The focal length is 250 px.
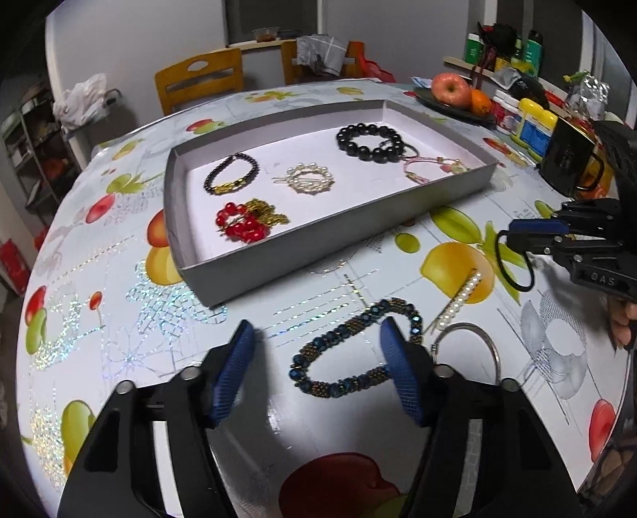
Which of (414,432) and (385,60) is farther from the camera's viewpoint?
(385,60)

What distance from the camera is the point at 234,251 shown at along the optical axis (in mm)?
113

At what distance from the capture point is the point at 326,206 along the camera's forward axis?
0.187m

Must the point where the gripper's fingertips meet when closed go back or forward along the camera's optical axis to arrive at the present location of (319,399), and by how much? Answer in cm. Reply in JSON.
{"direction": "back", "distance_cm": 2.7}

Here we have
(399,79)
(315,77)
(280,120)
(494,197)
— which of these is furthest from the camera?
(399,79)

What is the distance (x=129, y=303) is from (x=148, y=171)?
0.694ft

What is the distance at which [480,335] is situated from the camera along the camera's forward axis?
11.9 centimetres

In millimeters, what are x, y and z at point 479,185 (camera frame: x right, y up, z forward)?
(164, 79, 201)

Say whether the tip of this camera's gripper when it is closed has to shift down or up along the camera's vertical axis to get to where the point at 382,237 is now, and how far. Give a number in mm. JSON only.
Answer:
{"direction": "up", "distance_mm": 53}

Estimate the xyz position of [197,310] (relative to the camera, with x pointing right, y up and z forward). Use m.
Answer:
(-0.073, -0.029, 0.133)

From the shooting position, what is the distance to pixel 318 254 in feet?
0.487

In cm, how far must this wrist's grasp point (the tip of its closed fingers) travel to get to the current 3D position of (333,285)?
2.8

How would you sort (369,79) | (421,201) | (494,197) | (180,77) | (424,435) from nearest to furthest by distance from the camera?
(424,435) → (421,201) → (494,197) → (369,79) → (180,77)

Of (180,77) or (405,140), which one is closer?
(405,140)

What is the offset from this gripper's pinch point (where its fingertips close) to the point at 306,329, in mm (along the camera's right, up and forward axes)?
(-6, 0, -3)

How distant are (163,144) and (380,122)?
1.133 feet

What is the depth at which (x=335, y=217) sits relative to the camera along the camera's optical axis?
13.0 cm

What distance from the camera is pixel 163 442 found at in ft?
0.270

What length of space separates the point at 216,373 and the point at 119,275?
0.489 ft

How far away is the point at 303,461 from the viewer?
0.277ft

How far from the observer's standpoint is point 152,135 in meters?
0.352

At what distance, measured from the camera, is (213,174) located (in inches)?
8.68

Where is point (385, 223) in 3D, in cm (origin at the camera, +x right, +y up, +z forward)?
(4.5, 2.7, 16.0)

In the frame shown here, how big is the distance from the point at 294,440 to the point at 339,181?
0.644 feet

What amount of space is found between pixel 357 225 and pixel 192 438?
13.4 cm
